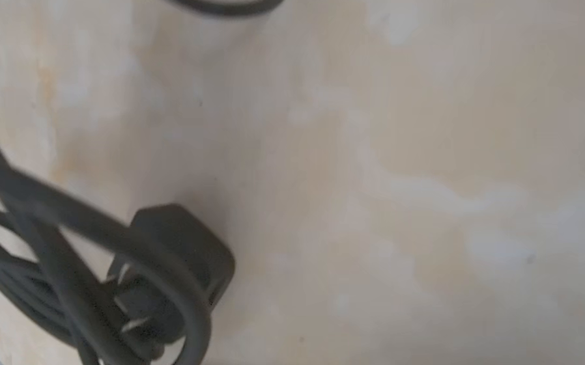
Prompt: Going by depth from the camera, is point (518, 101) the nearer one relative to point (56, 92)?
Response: Yes.

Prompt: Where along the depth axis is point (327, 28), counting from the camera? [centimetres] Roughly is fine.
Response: About 10 centimetres.

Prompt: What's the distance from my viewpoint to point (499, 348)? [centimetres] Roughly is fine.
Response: About 11 centimetres.

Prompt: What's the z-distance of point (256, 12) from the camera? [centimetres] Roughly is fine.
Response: About 11 centimetres.

